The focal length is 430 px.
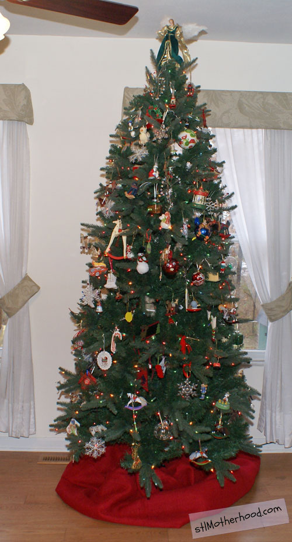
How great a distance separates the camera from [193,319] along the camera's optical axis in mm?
2375

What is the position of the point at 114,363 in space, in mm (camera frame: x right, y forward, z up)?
(-179, 2408, -519)

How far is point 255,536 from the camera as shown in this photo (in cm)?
224

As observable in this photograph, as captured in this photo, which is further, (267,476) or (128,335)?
(267,476)

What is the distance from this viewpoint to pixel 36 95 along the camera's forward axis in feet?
9.84

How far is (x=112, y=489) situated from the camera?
2377 mm

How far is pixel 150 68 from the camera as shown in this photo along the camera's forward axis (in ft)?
9.86

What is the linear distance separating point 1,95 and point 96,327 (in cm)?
172

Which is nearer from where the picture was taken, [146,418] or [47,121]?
[146,418]

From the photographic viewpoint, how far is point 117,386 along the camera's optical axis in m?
2.36

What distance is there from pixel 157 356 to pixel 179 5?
207cm

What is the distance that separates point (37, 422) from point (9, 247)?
1283mm

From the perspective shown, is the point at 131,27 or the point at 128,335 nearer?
the point at 128,335

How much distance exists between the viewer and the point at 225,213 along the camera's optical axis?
267 centimetres

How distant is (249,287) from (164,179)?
1.32 m

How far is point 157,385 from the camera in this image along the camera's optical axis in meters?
2.36

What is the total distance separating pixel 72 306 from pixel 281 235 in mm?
1588

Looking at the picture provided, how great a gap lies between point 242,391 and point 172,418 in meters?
0.51

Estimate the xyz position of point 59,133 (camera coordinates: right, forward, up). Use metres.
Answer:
(-0.61, 3.03, 0.98)

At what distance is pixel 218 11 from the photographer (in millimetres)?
2613

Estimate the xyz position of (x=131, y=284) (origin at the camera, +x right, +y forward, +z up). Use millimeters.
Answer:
(-82, 2352, -74)
